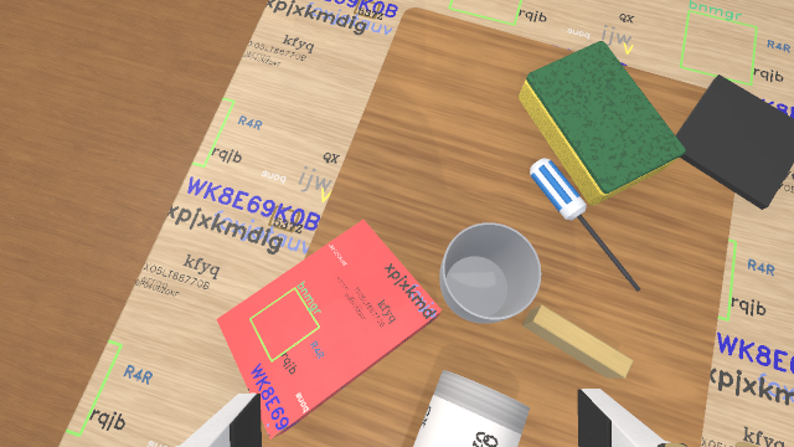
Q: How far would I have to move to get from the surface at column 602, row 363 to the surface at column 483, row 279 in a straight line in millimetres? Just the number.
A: 87
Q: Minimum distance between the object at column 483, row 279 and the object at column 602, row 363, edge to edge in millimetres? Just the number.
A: 11
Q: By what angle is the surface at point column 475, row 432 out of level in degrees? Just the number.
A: 4
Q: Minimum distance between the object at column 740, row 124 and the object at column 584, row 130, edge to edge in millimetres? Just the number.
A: 11
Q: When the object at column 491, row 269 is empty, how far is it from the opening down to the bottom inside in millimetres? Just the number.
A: 54
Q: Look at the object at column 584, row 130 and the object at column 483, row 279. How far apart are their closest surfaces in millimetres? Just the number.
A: 75
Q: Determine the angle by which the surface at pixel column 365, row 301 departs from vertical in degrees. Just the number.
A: 66
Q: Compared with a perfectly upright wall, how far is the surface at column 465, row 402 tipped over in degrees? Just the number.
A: 65
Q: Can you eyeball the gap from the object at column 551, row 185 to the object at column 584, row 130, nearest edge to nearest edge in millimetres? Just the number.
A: 6
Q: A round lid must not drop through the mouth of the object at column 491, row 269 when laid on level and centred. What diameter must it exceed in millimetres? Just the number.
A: 53
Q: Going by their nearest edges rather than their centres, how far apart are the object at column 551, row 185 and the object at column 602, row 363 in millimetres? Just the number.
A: 46
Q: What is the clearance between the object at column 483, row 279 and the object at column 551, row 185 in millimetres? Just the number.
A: 53
